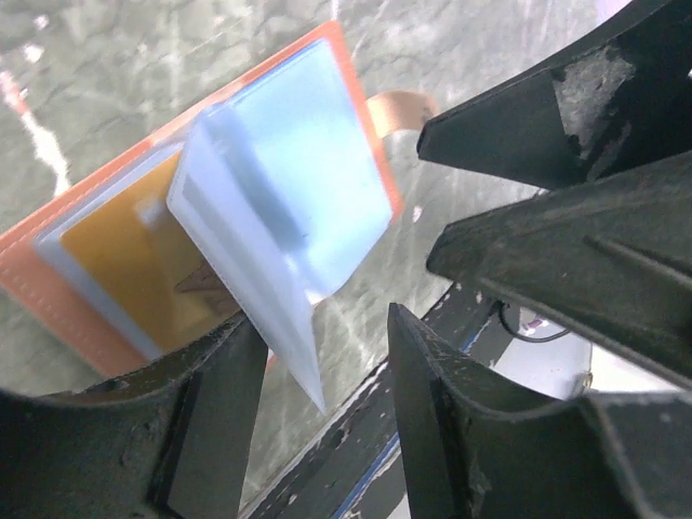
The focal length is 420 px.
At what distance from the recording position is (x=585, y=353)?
2.491ft

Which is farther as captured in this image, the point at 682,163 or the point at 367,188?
the point at 367,188

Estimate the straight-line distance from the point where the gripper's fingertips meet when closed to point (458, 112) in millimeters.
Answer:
82

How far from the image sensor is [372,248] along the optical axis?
239mm

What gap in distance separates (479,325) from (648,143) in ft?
0.771

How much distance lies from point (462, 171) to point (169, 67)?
217mm

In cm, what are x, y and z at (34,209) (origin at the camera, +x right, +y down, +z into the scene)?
(-8.8, -1.5, 11.8)

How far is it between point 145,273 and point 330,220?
81 mm

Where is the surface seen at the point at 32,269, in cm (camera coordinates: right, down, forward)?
(-9.0, 0.2, 12.0)

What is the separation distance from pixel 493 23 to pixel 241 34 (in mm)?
226

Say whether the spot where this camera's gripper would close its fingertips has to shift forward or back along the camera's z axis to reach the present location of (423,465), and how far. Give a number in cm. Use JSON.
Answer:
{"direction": "back", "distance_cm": 6.3}

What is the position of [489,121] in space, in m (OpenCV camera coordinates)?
(0.052, -0.050, 0.150)

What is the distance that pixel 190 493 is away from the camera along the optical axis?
0.243 feet

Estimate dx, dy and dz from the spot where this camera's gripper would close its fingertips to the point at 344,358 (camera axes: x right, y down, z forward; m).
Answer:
(-0.002, 0.035, 0.086)

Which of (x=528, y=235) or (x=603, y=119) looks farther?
(x=603, y=119)

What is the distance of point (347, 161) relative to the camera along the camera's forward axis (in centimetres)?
19.6

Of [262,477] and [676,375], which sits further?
[262,477]

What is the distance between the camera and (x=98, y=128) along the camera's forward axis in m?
0.127

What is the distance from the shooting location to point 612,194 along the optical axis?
0.085 meters

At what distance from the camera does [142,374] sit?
0.271 feet

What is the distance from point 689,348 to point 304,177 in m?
0.138

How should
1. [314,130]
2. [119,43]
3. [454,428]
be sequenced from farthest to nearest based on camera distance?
1. [314,130]
2. [119,43]
3. [454,428]

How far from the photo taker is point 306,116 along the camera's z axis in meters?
0.179

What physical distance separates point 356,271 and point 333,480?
12.3 cm

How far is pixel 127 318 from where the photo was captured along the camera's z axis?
142mm

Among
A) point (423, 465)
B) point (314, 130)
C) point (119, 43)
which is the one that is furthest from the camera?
point (314, 130)

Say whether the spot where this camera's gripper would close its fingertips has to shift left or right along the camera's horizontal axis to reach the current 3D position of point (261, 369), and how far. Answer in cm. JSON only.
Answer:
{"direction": "left", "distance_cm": 2.8}
